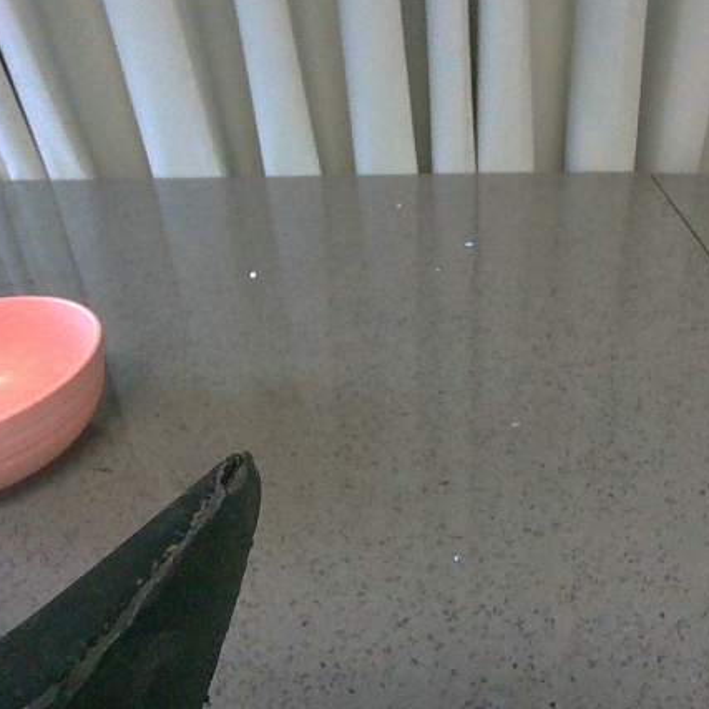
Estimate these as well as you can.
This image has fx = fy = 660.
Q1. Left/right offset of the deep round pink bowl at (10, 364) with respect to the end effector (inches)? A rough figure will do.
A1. 10 inches to the left

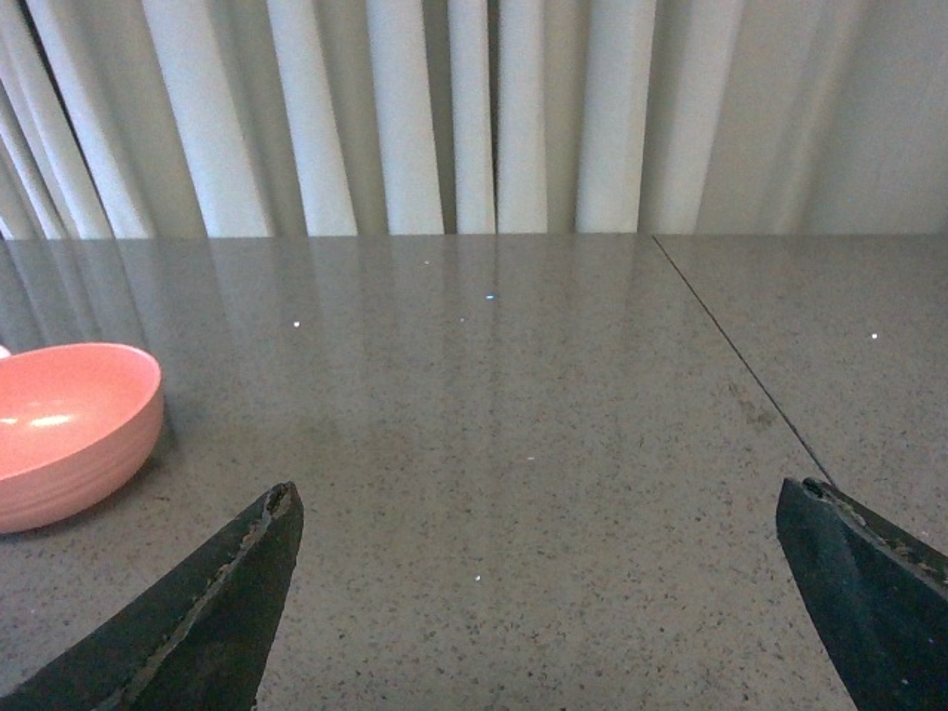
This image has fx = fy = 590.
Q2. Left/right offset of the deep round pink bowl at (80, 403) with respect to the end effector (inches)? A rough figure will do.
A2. 10 inches to the left

